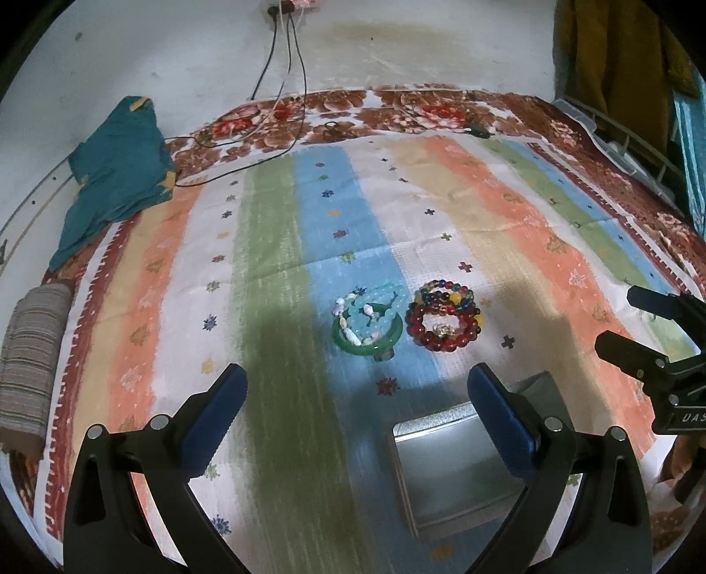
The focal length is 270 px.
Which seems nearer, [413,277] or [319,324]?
[319,324]

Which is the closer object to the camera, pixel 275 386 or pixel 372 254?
pixel 275 386

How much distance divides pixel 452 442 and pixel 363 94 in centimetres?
93.3

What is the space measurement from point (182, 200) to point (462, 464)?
2.213 feet

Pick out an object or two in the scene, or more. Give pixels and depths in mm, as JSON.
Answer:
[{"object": "open metal tin", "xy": [454, 468], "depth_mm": 187}]

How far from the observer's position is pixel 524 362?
24.6cm

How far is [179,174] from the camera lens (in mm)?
591

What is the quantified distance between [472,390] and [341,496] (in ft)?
0.525

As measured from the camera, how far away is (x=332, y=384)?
0.248m

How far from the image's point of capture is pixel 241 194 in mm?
474

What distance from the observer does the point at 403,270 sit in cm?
33.4

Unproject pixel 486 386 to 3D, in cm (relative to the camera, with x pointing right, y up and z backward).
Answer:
(4.9, -3.6, -9.1)

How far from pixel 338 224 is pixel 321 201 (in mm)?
74

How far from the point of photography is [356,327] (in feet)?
0.949

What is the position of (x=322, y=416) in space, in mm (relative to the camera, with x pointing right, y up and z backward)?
(-32, -113, -226)

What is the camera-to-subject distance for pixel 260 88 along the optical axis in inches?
26.63

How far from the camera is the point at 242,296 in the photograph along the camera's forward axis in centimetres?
31.9

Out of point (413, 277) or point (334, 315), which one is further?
point (413, 277)
